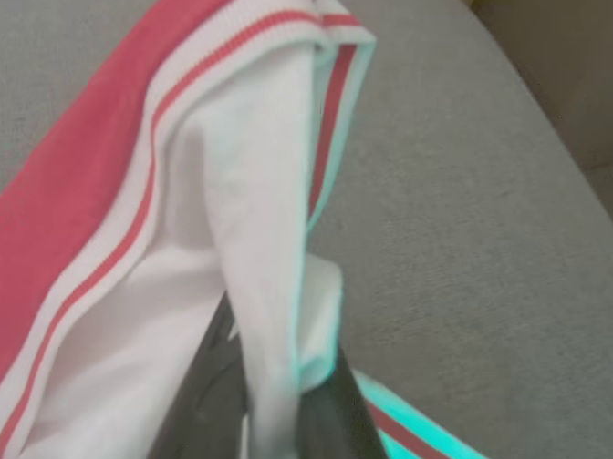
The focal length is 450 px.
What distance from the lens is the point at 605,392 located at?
8.96 inches

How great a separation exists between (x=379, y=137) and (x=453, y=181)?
0.050 m

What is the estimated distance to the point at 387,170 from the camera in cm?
26.7

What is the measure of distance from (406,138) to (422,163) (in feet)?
0.063

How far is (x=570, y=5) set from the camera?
1.654 ft

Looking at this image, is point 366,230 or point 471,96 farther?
point 471,96

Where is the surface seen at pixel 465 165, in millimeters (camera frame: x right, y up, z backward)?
(94, 38, -278)

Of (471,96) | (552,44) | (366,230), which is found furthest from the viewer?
(552,44)

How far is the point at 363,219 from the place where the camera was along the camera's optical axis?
0.819 feet

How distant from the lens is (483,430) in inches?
8.28

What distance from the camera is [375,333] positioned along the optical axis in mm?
222

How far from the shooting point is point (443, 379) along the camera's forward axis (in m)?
0.217

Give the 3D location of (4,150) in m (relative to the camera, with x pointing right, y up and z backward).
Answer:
(-0.173, 0.046, -0.243)

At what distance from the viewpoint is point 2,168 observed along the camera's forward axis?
0.237 m

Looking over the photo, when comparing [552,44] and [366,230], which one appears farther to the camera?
[552,44]

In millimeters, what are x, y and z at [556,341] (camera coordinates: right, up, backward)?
(126, -57, -235)

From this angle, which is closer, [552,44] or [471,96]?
[471,96]

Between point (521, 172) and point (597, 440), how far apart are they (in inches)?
5.90

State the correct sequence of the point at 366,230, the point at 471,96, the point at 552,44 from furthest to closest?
the point at 552,44
the point at 471,96
the point at 366,230

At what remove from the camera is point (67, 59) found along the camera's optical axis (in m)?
0.285

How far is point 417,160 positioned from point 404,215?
0.040 meters

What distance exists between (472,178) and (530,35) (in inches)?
15.47

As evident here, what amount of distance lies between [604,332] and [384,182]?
13.7cm
